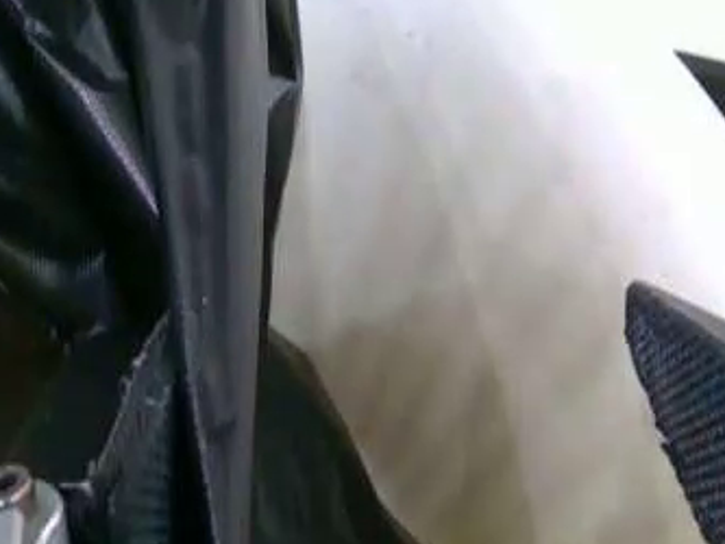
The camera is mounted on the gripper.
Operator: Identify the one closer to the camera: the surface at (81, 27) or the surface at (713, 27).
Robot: the surface at (81, 27)
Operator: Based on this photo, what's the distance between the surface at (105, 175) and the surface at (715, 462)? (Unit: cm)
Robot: 11.4 cm
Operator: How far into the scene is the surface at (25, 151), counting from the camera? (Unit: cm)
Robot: 14.6 cm
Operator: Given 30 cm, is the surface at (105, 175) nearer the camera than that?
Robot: yes
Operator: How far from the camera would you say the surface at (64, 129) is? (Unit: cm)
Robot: 14.3 cm
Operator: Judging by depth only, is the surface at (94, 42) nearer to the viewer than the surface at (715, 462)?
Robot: no
